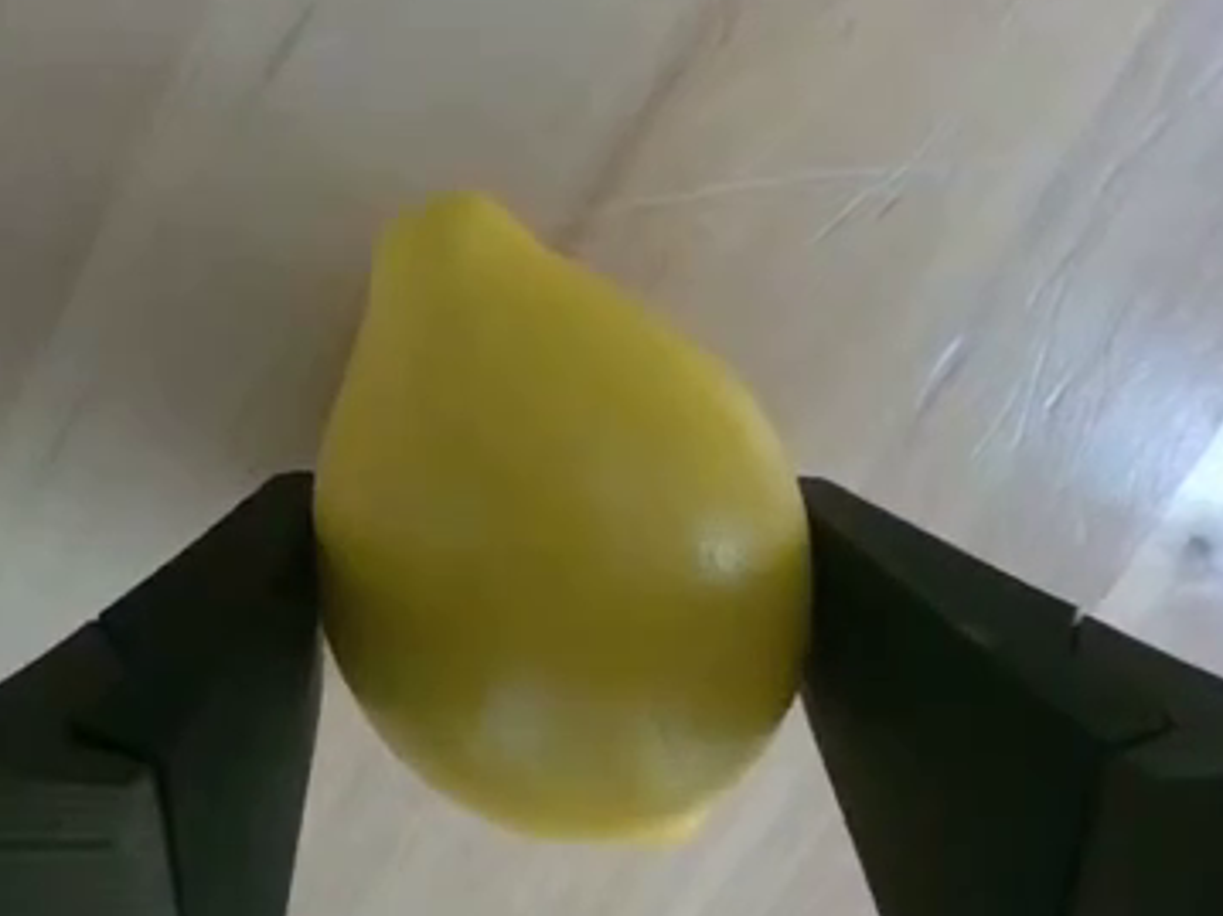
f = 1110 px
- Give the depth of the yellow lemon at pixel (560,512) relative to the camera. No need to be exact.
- It's about 8 cm away.
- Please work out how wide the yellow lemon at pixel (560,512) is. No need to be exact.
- 4 cm
